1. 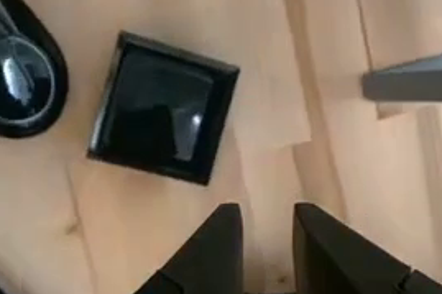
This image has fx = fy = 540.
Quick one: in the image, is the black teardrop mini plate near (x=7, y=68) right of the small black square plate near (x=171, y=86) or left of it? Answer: Left
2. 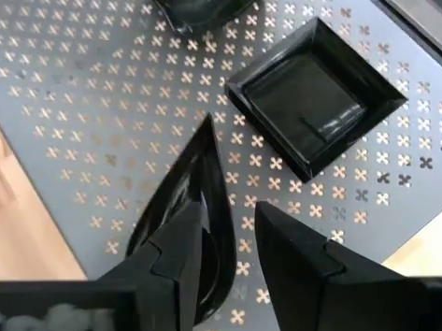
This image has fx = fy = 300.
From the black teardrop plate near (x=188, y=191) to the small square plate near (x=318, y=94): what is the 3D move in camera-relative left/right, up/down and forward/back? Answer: Right by 0.065 meters, then up by 0.048 meters, then forward by 0.003 meters
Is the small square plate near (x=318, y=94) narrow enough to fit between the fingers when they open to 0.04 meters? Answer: No
